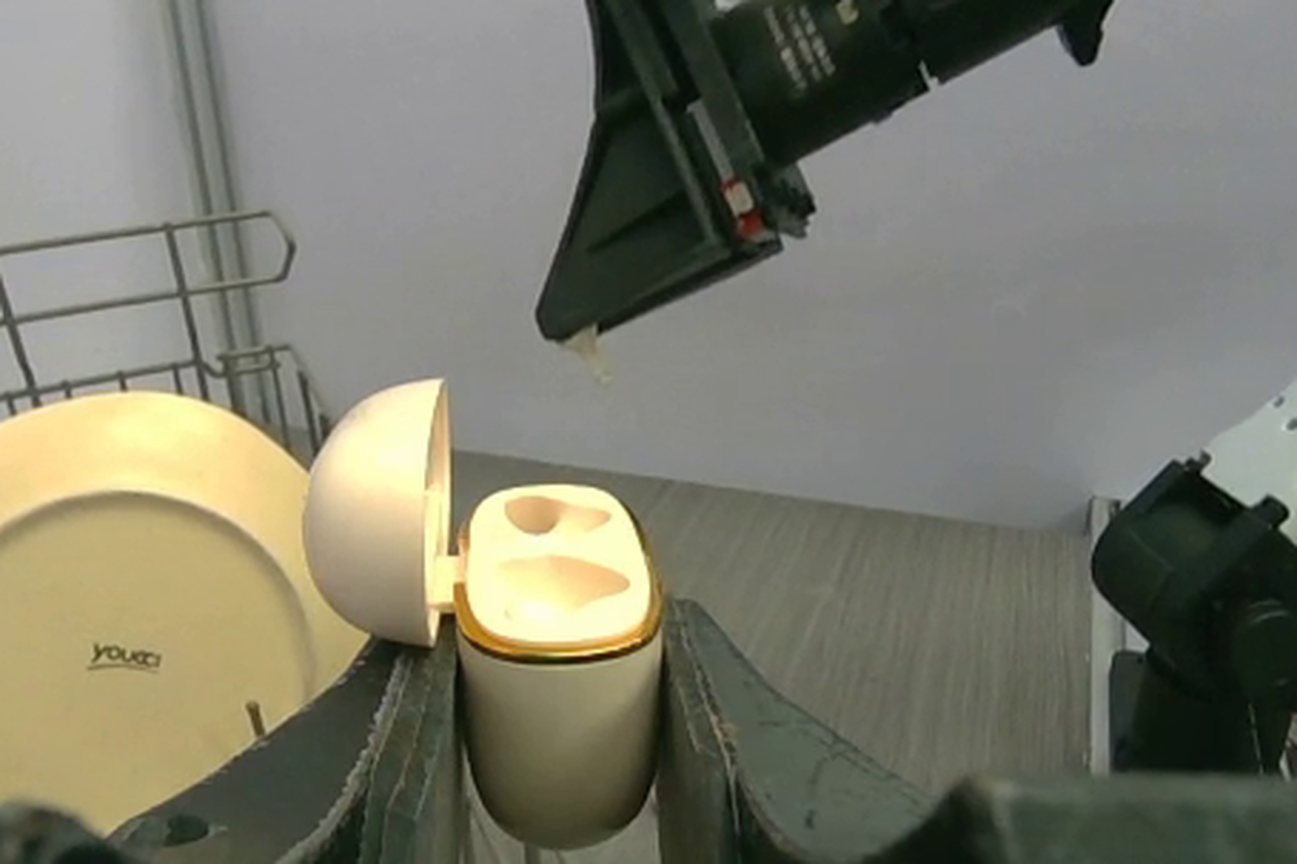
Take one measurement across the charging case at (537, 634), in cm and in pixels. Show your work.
True span ≈ 5.2 cm
Opposite edges: (362, 406), (652, 783)
Span in the image = sqrt((652 - 362)^2 + (783 - 406)^2) = 476 px
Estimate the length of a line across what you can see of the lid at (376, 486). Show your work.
True span ≈ 2.8 cm
Opposite edges: (373, 394), (383, 636)
Span in the image = sqrt((383 - 373)^2 + (636 - 394)^2) = 242 px
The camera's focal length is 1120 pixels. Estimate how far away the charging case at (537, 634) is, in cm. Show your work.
Depth = focal length * true span / span in the image = 1120 * 5.2 / 476 = 12.2 cm
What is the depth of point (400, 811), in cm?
8.6
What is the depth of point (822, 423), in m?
0.834
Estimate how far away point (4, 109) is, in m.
0.774
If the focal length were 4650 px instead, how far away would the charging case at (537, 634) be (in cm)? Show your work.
Depth = focal length * true span / span in the image = 4650 * 5.2 / 476 = 50.8 cm
